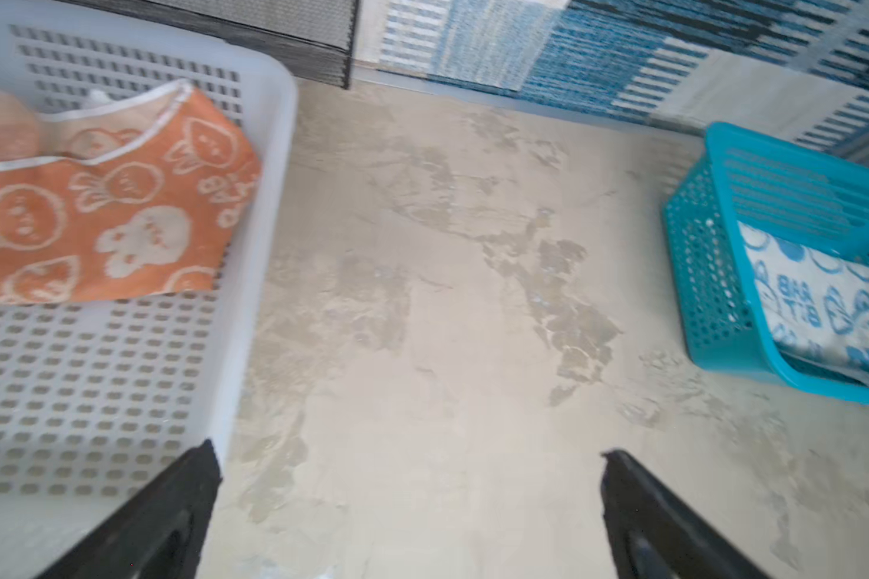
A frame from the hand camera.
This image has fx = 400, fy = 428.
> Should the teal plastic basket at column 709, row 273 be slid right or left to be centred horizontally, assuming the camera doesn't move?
Left.
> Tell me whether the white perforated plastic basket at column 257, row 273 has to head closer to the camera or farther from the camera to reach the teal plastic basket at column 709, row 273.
Farther.
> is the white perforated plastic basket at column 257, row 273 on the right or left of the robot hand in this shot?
Left.
